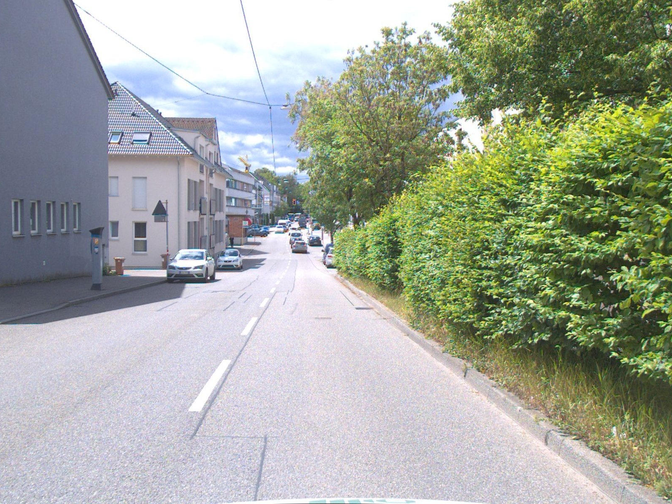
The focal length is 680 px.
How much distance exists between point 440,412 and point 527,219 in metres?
1.96

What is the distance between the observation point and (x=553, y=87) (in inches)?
476

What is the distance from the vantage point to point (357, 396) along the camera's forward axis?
7233 millimetres

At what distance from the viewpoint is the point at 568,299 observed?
5.88 m

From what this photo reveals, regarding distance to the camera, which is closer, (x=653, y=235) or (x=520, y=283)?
(x=653, y=235)

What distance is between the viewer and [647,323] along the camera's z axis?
480cm

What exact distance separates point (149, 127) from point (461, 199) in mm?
42982

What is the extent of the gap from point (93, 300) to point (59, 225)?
9414 mm

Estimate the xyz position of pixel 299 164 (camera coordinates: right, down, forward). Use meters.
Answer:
(-1.73, -3.98, 32.18)

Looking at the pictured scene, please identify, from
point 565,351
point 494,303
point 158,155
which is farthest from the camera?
point 158,155

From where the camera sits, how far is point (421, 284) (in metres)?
11.6

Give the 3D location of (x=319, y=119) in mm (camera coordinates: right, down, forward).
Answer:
(-695, -5277, 28330)

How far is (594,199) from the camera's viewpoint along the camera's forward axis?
529 cm

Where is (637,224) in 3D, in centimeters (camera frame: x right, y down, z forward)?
(188, -16, 427)

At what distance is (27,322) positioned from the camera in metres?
14.3

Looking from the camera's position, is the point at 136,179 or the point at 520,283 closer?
the point at 520,283

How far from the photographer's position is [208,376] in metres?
8.29

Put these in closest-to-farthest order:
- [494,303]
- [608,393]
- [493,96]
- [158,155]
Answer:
[608,393] → [494,303] → [493,96] → [158,155]

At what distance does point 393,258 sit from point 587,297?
41.8 ft

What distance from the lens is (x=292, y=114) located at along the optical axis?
32.8 m

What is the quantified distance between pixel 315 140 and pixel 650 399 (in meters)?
23.6

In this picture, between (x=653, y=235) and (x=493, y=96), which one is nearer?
(x=653, y=235)

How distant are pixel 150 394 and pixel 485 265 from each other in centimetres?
386
